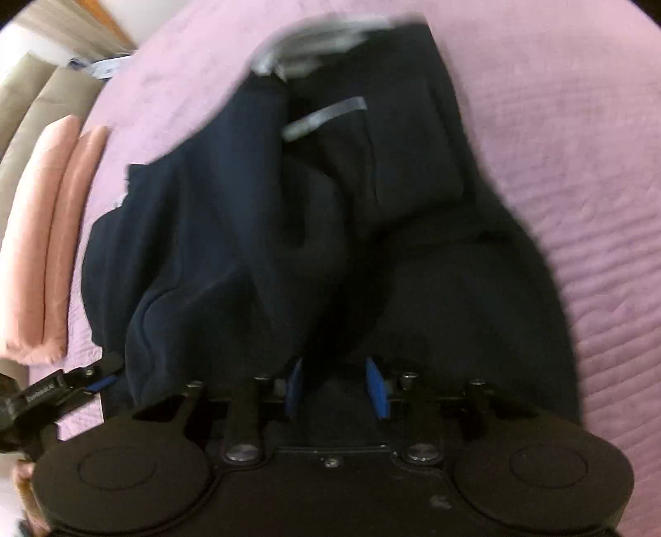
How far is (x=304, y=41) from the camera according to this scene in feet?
0.649

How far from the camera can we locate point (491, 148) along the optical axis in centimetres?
17.3

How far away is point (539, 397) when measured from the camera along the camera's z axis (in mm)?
122

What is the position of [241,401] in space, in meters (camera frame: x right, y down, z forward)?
(-0.027, 0.032, 0.080)

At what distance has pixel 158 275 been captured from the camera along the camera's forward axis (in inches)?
9.62

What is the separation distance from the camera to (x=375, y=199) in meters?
0.163

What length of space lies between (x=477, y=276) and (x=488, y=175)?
7.1cm

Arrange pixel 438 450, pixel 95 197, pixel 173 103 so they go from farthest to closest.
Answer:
pixel 95 197 > pixel 173 103 > pixel 438 450

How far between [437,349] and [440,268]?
1.68 inches

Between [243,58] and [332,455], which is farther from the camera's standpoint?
[243,58]

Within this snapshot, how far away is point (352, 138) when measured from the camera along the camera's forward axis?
17.9cm

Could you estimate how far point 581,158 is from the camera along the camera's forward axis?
0.464 ft

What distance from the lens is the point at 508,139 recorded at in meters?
0.168

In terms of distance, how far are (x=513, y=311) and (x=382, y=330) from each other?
6.9 cm

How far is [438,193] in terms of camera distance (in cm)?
15.3

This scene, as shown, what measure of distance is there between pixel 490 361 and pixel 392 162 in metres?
0.119

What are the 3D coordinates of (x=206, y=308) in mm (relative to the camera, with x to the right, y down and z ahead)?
(-78, 12, 175)

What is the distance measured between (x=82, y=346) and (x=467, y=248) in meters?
0.557

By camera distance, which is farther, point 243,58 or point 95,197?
point 95,197

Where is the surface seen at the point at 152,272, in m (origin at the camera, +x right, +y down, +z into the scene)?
(-0.166, -0.015, 0.245)

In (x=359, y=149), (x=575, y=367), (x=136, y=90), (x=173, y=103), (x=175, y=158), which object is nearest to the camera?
(x=575, y=367)

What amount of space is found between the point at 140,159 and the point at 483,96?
1.623 feet

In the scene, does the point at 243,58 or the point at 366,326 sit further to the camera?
the point at 243,58
